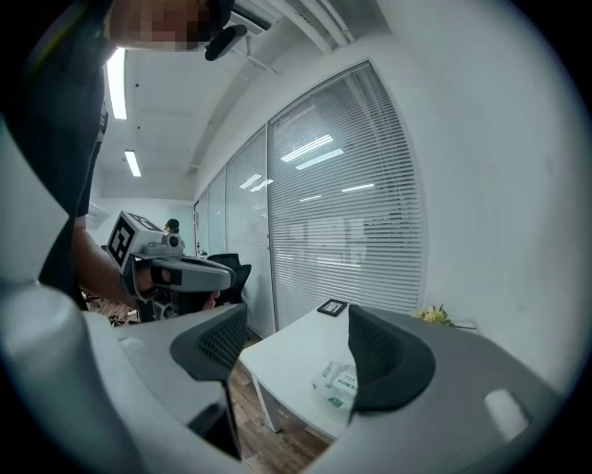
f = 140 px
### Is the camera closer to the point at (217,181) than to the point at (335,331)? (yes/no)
No.

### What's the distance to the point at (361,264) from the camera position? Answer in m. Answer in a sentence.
The depth is 0.75 m.

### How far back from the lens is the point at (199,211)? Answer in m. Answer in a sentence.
It's about 3.93 m away.

